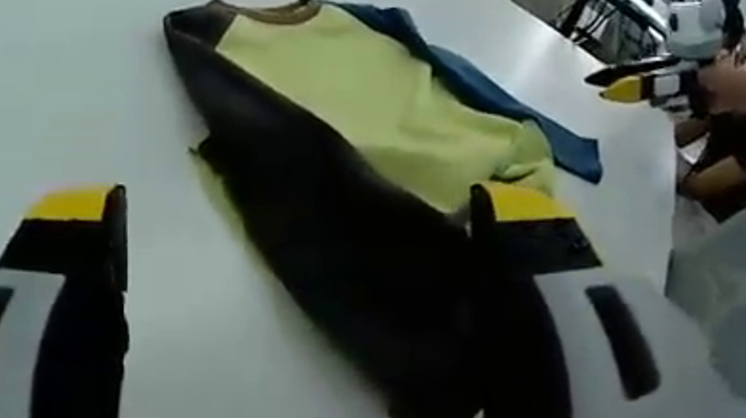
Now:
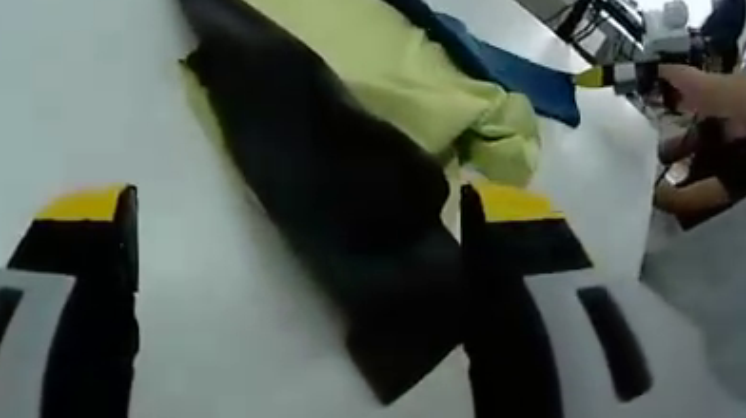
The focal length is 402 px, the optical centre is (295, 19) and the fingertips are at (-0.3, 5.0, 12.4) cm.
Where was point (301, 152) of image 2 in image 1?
[325, 238]
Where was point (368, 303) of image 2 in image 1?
[405, 377]
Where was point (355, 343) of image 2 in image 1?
[396, 412]
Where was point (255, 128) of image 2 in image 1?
[279, 221]
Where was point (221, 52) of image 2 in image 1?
[231, 135]
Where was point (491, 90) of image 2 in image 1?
[509, 125]
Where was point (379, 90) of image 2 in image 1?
[395, 151]
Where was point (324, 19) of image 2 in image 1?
[331, 74]
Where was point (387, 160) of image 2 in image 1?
[412, 237]
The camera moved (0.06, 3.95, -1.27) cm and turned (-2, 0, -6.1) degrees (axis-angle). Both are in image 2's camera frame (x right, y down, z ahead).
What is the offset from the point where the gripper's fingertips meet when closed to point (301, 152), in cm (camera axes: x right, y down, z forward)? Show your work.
Match in image 1: (325, 238)
Lens distortion: too large to triangulate
Depth by eye ~ 20.8 cm
Right of the camera ~ 0.3 cm
Down from the camera ~ 7.2 cm
Offset = (right, down, depth) - fingertips = (0.3, 7.2, 20.8) - (-0.3, 5.0, 12.4) = (0.6, 2.2, 8.4) cm
Would the fingertips close on that exact spot? no
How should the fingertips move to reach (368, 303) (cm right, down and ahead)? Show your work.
Match in image 1: (405, 377)
Lens distortion: too large to triangulate
Depth by eye ~ 14.6 cm
Right of the camera ~ 3.3 cm
Down from the camera ~ 12.8 cm
Offset = (right, down, depth) - fingertips = (3.3, 12.8, 14.6) - (-0.3, 5.0, 12.4) = (3.6, 7.8, 2.2) cm
Would the fingertips close on that exact spot? no
